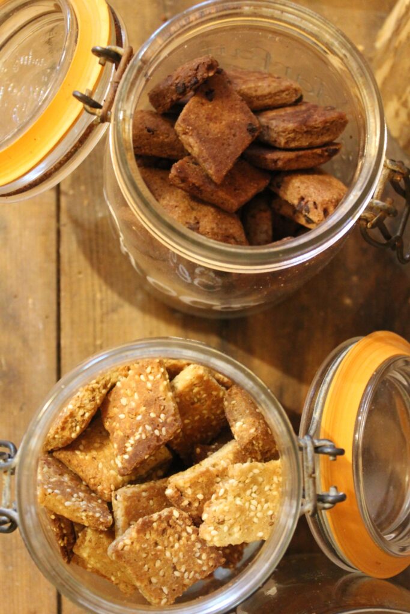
> Tell me if the pile of biscuits seen at (159,476) is beyond 87cm from the camera. Write 1 for yes and 0 for no.
0
> How far from the camera would you say the dark brown biscuit seen at (217,126) is (centimeters)? Answer in a sentence.
The camera sees the dark brown biscuit seen at (217,126) at a depth of 35.1cm.
> The biscuit seen at (104,460) and the pile of biscuits seen at (159,476): distance (centimeters)? Answer in a sentence.
The distance from the biscuit seen at (104,460) to the pile of biscuits seen at (159,476) is 2.7cm.
> What is the distance between the camera and the surface at (64,443) (centimeters)? Answer in a sentence.
Along the camera's viewing axis, the surface at (64,443) is 37.7cm out.
> how far away is the biscuit seen at (104,460) from the camera in this shot
Give it in centimeters. Answer in a sentence.
The distance between the lens and the biscuit seen at (104,460) is 37.9cm.
